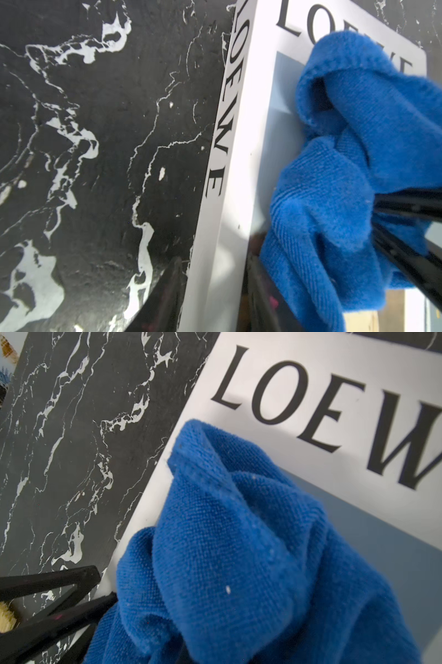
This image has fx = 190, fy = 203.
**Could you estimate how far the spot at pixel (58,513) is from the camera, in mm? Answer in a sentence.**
The spot at pixel (58,513) has a depth from the camera of 195 millimeters.

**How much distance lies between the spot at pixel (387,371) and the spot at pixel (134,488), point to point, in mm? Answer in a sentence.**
The segment joining the spot at pixel (387,371) and the spot at pixel (134,488) has a length of 183 millimeters.

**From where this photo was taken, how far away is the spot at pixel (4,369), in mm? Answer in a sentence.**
The camera sees the spot at pixel (4,369) at a depth of 287 millimeters.

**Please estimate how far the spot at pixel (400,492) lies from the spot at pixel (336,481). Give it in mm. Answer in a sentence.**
A string stretched from the spot at pixel (400,492) to the spot at pixel (336,481) would measure 26 millimeters.

